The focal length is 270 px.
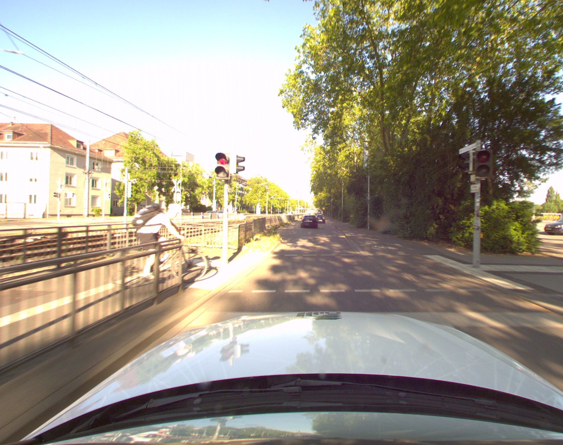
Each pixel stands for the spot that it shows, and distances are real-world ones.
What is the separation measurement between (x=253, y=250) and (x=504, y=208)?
1009 cm

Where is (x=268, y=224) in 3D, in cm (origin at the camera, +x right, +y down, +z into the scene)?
(-101, 18, 2393)

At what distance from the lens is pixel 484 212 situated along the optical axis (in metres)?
9.70

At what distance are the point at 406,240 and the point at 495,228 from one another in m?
4.34

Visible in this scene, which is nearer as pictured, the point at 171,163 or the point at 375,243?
the point at 375,243

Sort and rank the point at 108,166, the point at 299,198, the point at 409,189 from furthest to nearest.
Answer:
the point at 299,198 > the point at 108,166 > the point at 409,189

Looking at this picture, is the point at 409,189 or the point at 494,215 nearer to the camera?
the point at 494,215

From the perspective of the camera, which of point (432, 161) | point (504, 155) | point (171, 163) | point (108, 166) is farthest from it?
point (171, 163)

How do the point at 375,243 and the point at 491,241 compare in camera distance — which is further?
the point at 375,243

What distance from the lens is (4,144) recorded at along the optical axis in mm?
42208

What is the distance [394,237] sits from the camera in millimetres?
15714

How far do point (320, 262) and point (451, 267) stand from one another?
12.2 feet

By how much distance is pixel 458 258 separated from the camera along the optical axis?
333 inches

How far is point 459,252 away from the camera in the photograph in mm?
9674

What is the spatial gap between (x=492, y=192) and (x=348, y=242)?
7153mm

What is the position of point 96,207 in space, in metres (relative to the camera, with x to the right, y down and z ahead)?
(-30.80, -2.70, 50.25)

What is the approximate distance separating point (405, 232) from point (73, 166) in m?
50.3

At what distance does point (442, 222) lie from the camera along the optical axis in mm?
11705

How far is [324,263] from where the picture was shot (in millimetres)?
8335

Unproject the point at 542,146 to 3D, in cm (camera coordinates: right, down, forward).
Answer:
(889, -254, 800)

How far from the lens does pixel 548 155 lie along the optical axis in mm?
8048

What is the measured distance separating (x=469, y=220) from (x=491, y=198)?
3.92ft

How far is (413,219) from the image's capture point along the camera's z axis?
537 inches
